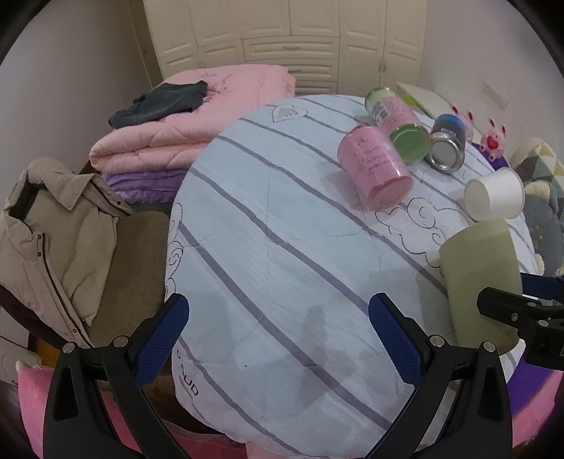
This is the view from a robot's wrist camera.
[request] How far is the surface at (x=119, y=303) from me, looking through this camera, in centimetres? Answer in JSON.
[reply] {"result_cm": 45}
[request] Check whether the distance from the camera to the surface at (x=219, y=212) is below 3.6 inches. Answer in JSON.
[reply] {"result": false}
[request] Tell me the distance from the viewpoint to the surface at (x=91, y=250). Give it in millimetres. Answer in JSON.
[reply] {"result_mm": 466}
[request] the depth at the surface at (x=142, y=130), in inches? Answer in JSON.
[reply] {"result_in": 27}
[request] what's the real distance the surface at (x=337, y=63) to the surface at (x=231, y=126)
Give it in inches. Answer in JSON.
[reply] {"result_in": 68}
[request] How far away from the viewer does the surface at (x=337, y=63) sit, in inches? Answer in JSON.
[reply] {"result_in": 54}
